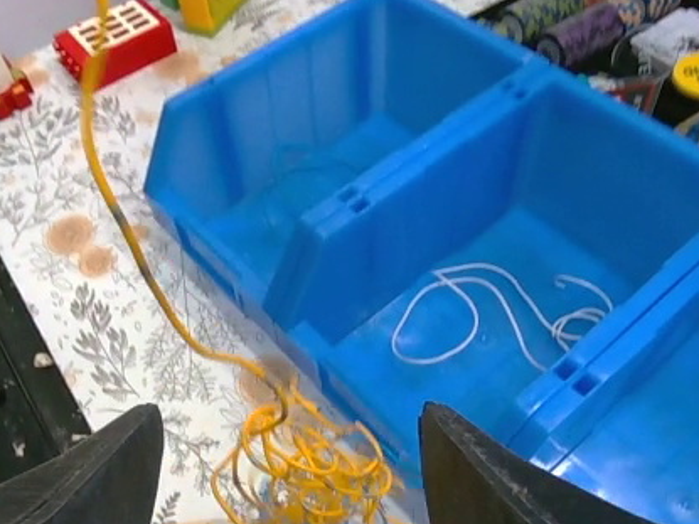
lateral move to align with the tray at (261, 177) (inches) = left by 1
